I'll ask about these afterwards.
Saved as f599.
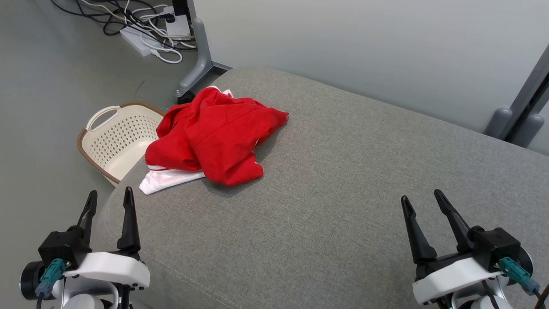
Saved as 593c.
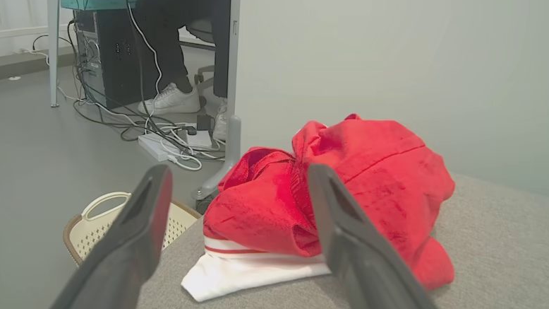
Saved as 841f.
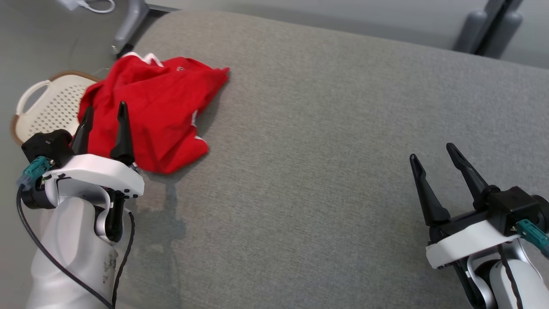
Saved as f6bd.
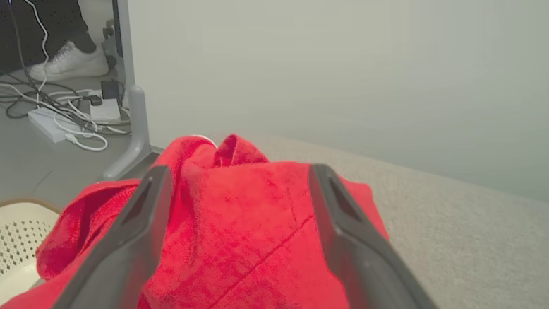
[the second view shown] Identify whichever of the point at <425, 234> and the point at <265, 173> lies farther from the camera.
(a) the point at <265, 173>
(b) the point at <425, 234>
(a)
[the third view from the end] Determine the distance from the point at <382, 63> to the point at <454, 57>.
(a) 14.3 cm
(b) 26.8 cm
(a)
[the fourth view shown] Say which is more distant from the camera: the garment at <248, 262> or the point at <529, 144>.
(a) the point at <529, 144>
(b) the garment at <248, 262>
(a)
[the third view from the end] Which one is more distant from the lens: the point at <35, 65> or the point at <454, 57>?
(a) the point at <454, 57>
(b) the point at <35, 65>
(b)
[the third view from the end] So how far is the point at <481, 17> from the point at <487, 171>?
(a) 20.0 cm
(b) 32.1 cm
(b)
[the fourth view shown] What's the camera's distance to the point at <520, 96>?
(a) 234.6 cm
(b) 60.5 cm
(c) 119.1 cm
(b)
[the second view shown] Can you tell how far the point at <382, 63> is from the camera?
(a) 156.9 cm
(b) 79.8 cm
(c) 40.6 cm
(b)
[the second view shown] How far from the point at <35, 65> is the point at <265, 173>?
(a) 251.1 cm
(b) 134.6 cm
(a)
